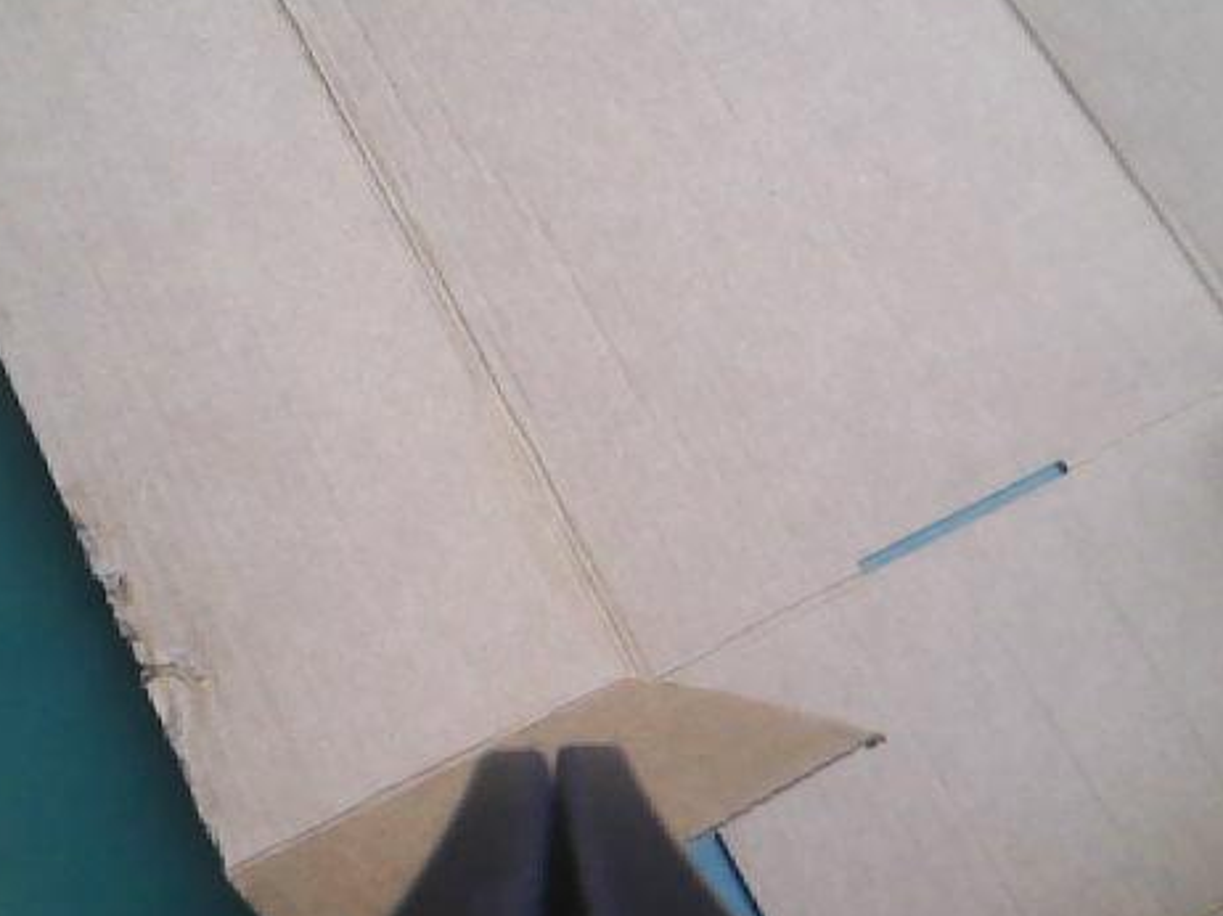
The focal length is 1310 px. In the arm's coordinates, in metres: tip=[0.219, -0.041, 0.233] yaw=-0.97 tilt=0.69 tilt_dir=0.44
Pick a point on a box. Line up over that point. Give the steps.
Box: at (766, 274)
Where the gripper would land: (454, 889)
Offset right in the image ≈ 0.077 m
Offset up in the image ≈ 0.142 m
Image right, in the arm's axes = (cos(yaw), sin(yaw)) = (cos(-0.97), sin(-0.97)) = (0.565, -0.825)
Image up, in the arm's axes = (-sin(yaw), cos(yaw)) = (0.825, 0.565)
Move = offset right × image right + offset up × image up = 0.077 × (0.565, -0.825) + 0.142 × (0.825, 0.565) = (0.161, 0.017) m
Target = tip + move = (0.219, -0.041) + (0.161, 0.017) = (0.380, -0.024) m
Distance to move = √(0.161² + 0.017²) = 0.162 m
Lined up to begin with (within 0.02 m)? 0.162 ≥ 0.02, so no
